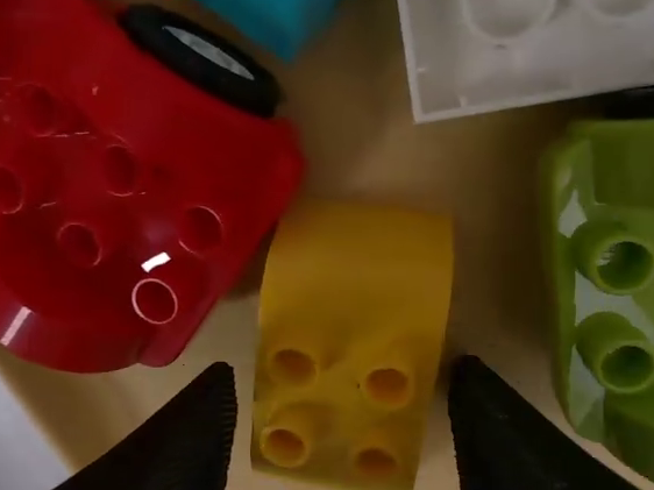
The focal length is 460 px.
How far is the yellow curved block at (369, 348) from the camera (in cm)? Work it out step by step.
Actual size ≈ 3.1 cm
Edge pixels: (259, 334), (440, 358)
Apparent size = sqrt((440 - 259)^2 + (358 - 334)^2) = 183 px
Depth = focal length * actual size / apparent size = 460 * 3.1 / 183 = 7.8 cm
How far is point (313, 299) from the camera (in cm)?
7.6
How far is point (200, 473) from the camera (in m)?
0.08
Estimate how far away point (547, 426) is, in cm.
6.5
